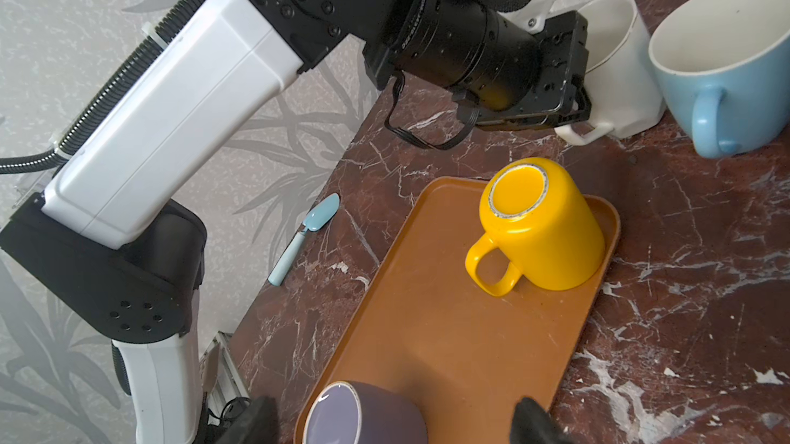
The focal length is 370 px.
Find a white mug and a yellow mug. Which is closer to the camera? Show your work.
White mug: pixel (623, 89), depth ≈ 31.8 cm
Yellow mug: pixel (540, 224), depth ≈ 28.1 cm
Depths: 28.1 < 31.8
Closer: yellow mug
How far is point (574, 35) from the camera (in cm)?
24.3
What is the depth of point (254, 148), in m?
0.772
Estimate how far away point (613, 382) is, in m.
0.280
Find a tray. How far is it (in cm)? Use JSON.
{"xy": [468, 351], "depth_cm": 37.0}
